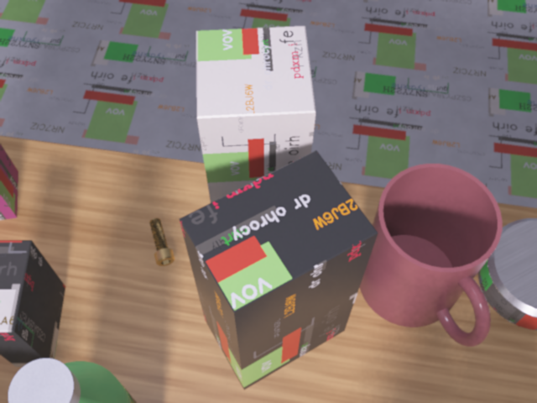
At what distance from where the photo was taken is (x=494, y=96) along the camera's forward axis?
60.69 inches

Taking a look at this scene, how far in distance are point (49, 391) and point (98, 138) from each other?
4.054 feet

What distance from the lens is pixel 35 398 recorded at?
0.299m

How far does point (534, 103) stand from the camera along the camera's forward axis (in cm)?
153.1

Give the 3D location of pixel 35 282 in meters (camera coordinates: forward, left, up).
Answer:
(0.454, 0.164, -0.057)

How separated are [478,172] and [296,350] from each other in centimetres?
107.8

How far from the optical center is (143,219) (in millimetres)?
554

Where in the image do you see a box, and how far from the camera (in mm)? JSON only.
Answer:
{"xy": [28, 303], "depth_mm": 440}

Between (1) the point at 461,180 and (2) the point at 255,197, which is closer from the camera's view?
(2) the point at 255,197

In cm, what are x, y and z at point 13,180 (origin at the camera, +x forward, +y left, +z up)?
(55.8, 22.0, 1.8)

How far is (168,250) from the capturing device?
0.524 meters

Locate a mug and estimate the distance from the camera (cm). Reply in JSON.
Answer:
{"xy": [436, 235], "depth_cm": 52.6}

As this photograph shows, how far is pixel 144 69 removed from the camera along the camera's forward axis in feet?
5.178

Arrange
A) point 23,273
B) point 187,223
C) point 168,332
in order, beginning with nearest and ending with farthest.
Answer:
point 187,223, point 23,273, point 168,332

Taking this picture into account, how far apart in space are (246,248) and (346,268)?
6.5cm

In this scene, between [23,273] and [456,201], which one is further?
[456,201]

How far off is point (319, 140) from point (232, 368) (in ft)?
3.409

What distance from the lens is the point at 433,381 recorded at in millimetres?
488

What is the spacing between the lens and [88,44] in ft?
5.305
